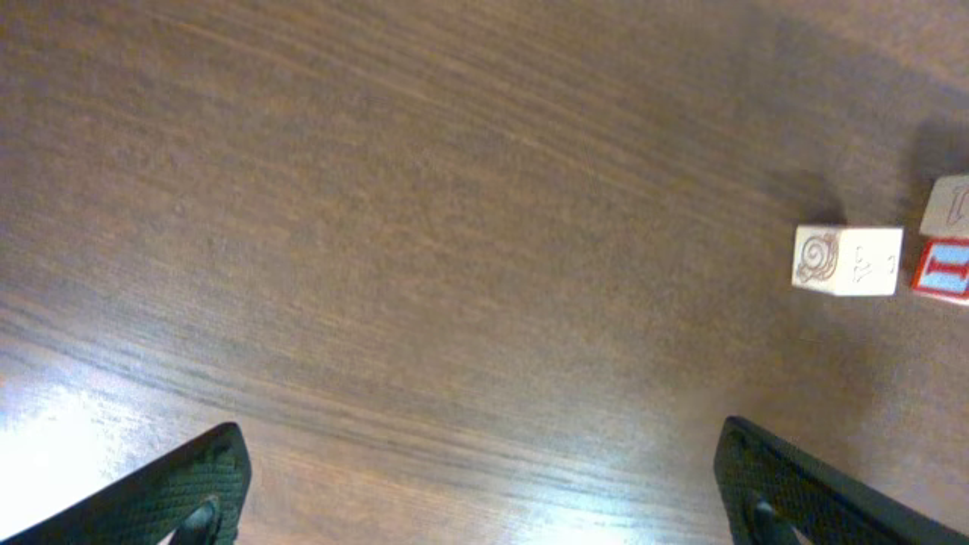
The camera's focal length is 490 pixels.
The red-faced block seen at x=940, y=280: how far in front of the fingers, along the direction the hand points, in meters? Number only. 0.147
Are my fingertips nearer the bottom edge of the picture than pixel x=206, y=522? no
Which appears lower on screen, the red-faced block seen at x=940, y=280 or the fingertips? the fingertips
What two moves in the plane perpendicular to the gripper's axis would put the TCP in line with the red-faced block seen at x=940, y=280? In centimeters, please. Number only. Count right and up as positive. [22.8, -3.8]
